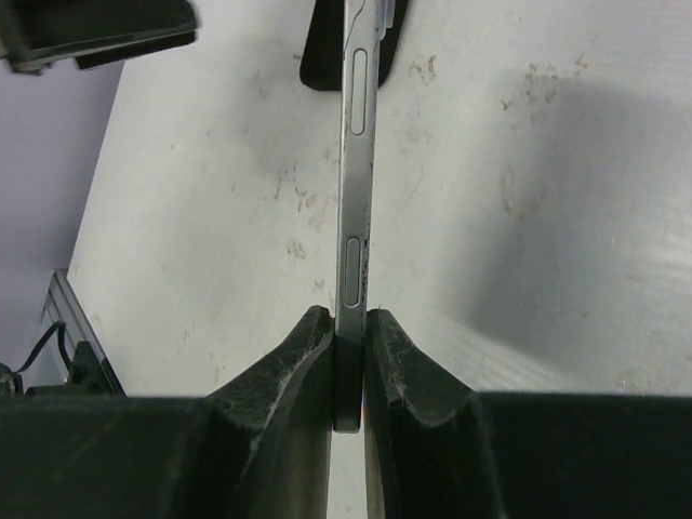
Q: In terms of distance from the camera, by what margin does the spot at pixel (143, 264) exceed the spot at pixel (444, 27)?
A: Behind the spot at pixel (444, 27), at a greater camera distance, sits the spot at pixel (143, 264), by 9.3 in.
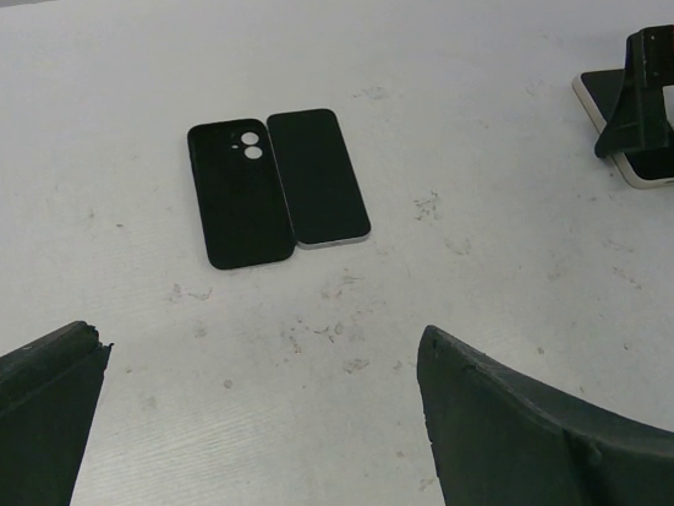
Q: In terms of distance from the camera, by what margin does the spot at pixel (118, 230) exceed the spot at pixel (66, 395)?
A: Behind the spot at pixel (66, 395), at a greater camera distance, sits the spot at pixel (118, 230), by 12.7 in.
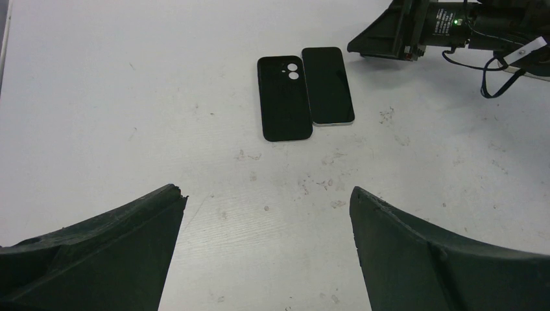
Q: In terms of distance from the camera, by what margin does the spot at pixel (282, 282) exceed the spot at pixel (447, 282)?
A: Behind the spot at pixel (447, 282), at a greater camera distance, sits the spot at pixel (282, 282), by 11.6 in.
